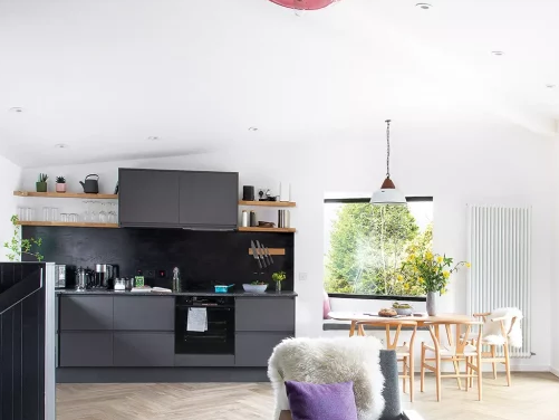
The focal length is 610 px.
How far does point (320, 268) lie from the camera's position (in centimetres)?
735

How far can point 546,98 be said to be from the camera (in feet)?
19.7

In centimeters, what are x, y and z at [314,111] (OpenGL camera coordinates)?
(38, 101, -646)

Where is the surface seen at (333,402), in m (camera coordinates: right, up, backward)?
(0.28, -1.00, -3.05)

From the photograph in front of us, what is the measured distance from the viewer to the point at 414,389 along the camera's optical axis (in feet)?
20.0

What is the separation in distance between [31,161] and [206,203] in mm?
2137

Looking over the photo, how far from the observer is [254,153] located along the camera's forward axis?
24.8 ft

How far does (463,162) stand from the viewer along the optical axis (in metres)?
7.27

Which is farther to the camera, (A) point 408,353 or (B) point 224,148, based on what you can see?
(B) point 224,148

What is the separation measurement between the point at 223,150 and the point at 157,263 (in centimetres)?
159

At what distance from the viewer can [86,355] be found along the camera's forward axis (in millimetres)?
6674

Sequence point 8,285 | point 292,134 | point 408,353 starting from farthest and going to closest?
point 292,134 > point 408,353 > point 8,285

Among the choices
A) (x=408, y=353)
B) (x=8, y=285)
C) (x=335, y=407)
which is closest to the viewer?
(x=335, y=407)

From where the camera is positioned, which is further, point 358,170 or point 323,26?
point 358,170

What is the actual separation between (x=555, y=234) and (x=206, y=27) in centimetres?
480

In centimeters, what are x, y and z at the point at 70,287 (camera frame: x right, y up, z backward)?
(-242, -93, -727)

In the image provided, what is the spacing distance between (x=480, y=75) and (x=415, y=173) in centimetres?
211

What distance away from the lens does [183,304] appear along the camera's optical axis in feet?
22.4

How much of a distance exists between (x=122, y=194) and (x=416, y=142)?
139 inches

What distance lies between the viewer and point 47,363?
386 cm

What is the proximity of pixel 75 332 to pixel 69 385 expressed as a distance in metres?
0.57

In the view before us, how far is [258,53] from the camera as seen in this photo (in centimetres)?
493

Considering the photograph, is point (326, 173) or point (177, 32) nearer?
point (177, 32)
